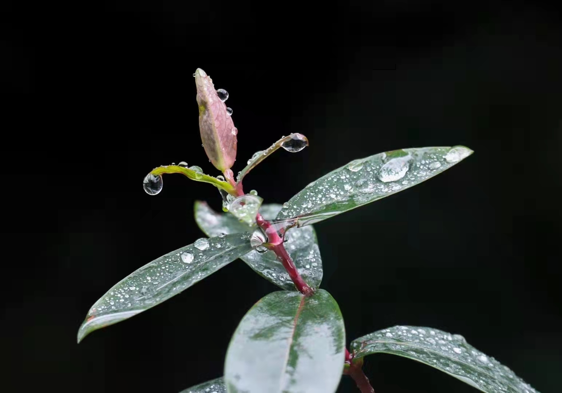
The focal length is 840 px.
- Please estimate the real-world length of the small green leaflet seen at <368, 181>, taking its longest visible dimension.
Options: 0.04 m | 0.07 m
- 0.04 m
- Find the distance between the large water droplet seen at <394, 169> and the camera.
Options: 0.07 m | 0.16 m | 0.70 m | 0.33 m
- 0.16 m
- Could you tell me how long the young pink bud is in the real world?
Options: 0.09 m | 0.03 m | 0.02 m | 0.05 m
- 0.02 m
